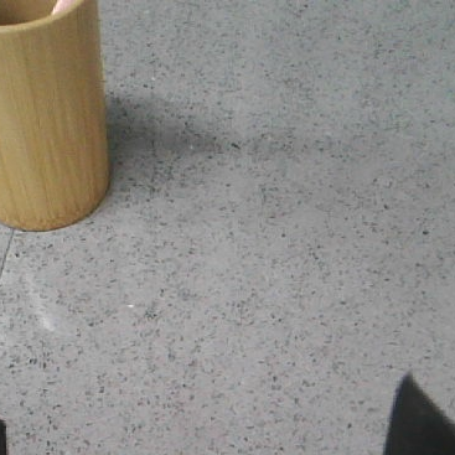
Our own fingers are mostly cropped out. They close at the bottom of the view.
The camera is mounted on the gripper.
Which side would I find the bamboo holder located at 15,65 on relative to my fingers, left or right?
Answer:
left
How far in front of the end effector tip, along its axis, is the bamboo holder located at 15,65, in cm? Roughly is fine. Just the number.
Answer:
17
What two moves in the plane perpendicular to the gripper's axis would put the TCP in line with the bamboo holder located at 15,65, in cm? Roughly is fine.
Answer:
left by 7 and up by 7
